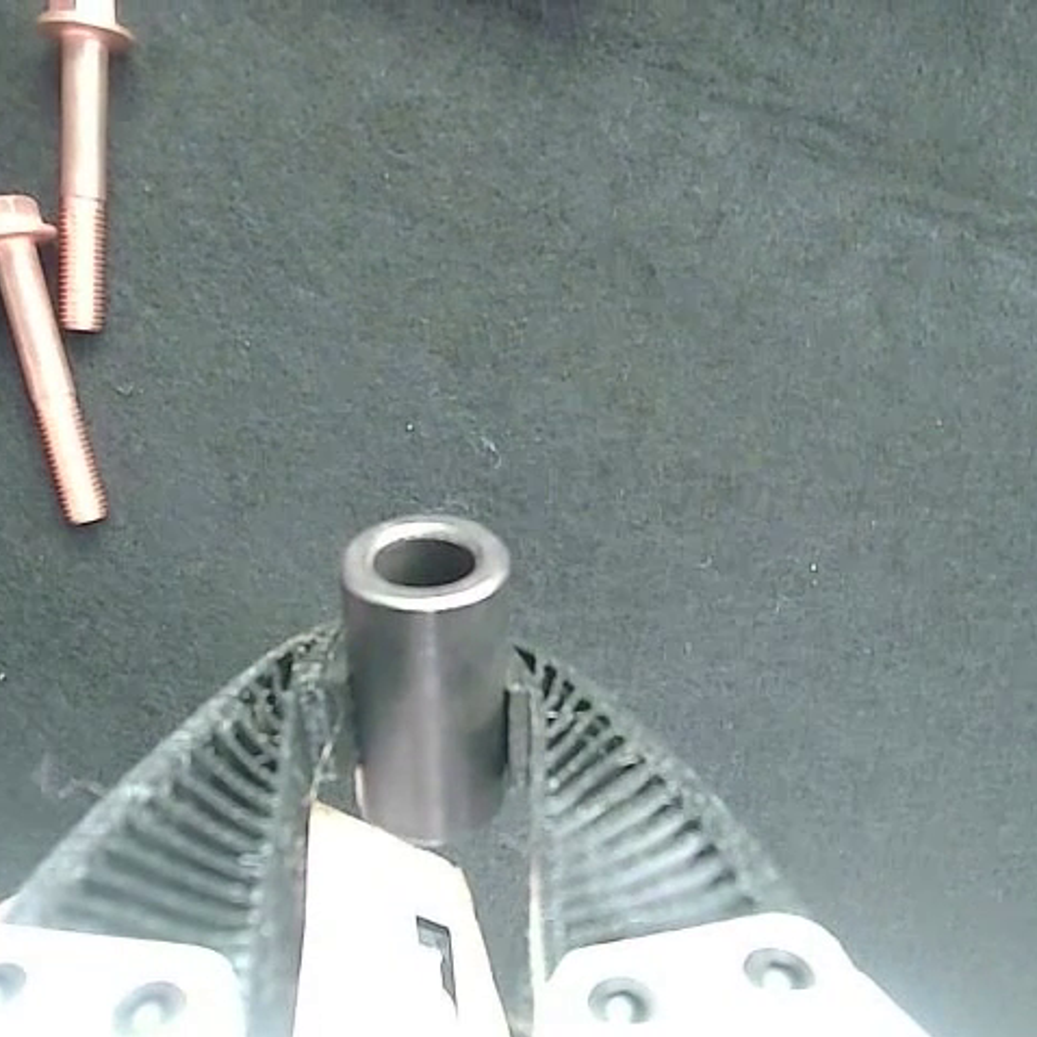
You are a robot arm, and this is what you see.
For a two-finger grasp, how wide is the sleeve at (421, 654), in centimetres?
It measures about 1.9 centimetres.

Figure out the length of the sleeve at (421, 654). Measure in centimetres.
I'd guess 4.1 centimetres.

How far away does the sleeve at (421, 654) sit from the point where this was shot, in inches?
Somewhere near 4.4 inches.

